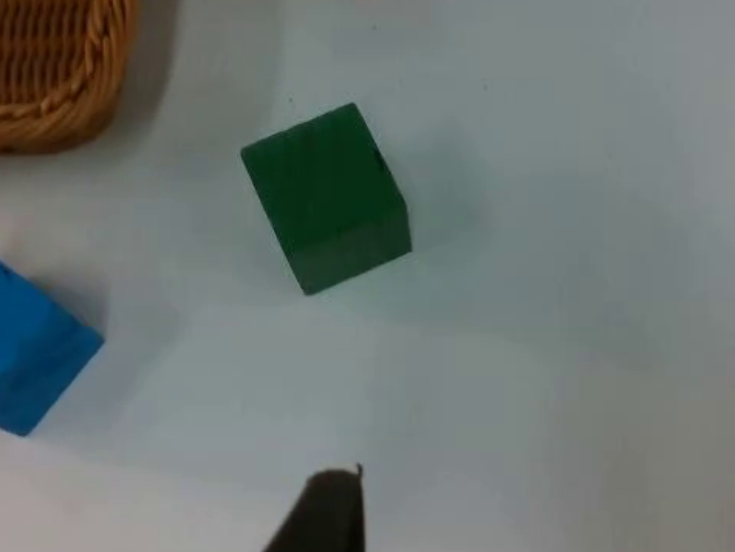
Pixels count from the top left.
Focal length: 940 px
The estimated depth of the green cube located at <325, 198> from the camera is 351 millimetres.
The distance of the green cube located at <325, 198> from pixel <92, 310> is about 118 millimetres.
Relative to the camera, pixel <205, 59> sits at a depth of 436 millimetres.
